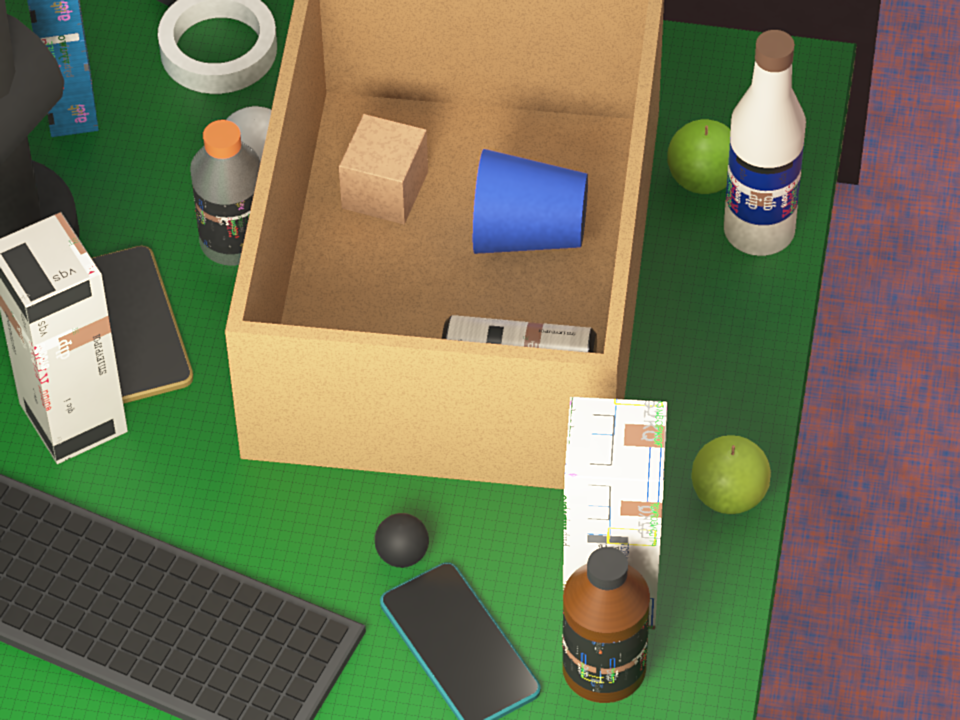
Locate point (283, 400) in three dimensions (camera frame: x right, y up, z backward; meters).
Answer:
(-0.154, -0.032, -2.653)

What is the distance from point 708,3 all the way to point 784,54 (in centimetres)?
84.8

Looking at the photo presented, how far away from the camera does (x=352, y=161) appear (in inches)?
111.44

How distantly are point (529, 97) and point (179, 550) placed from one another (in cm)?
53.7

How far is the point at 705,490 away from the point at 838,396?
895 mm

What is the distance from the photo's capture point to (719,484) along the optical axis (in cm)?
264.8

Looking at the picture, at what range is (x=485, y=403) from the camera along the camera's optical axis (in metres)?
2.623

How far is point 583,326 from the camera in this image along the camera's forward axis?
2.797m

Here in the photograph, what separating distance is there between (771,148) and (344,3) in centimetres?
39.2

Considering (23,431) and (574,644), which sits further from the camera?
(23,431)

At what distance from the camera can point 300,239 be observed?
9.367 feet

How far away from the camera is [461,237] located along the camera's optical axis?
2.854 meters

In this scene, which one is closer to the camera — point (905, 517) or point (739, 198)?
point (739, 198)

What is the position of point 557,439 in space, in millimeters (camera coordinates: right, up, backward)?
(61, -62, -2650)

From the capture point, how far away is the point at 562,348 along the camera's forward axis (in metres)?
2.702

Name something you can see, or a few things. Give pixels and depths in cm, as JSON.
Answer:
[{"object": "bottle", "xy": [605, 627], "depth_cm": 250.4}]

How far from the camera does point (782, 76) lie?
2.686 m

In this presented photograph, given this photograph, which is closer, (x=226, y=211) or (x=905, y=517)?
(x=226, y=211)
